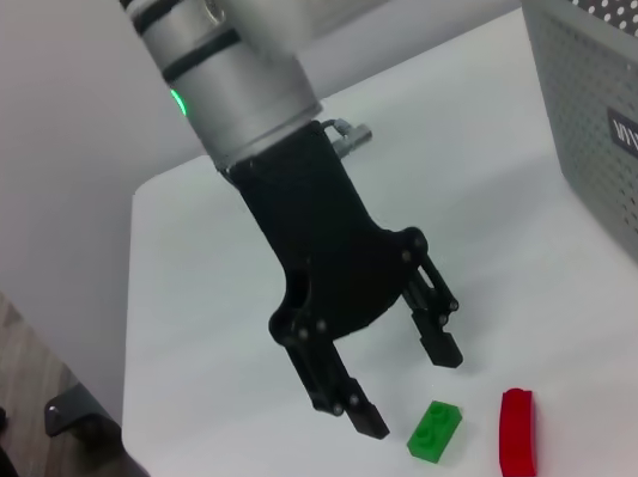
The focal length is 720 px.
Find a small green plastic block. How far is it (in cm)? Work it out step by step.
Location: (433, 428)
Edges: (419, 458), (450, 404)
Apparent span = sqrt((450 - 419)^2 + (458 - 404)^2) = 62 px
True span: about 3.4 cm
Distance = focal length * true span / apparent span = 720 * 3.4 / 62 = 39.5 cm
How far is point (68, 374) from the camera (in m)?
1.941
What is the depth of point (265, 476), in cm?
41.3
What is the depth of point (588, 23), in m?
0.336
